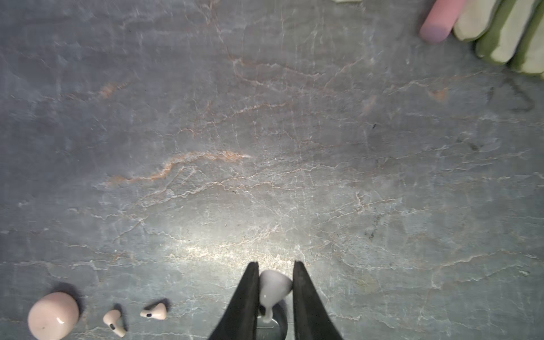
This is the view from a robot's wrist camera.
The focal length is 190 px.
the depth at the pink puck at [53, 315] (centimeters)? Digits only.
21.5
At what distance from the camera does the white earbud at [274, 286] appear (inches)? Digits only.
3.4
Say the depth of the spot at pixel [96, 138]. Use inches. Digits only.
9.0
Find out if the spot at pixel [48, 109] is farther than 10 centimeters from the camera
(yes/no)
yes
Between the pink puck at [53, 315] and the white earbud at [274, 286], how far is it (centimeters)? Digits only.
29.9
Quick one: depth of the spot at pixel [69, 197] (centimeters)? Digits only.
23.1
